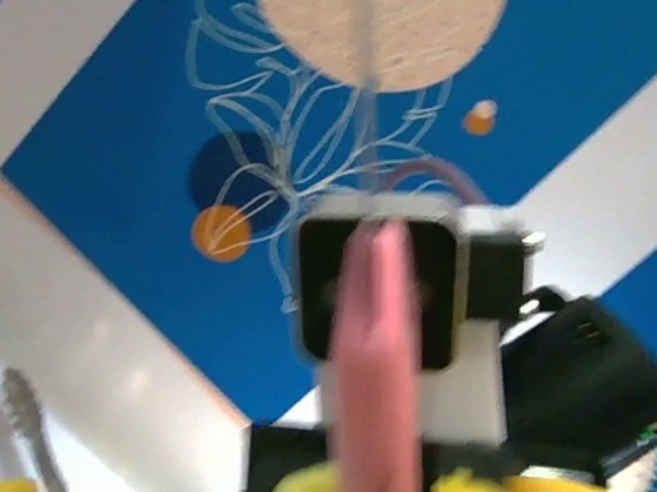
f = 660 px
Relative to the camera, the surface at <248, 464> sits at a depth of 6.6 in.
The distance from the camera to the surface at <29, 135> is 27.0 in.
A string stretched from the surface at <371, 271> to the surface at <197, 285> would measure 25.2 in.
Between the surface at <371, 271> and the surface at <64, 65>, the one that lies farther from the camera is the surface at <64, 65>.
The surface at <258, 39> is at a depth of 25.7 in.
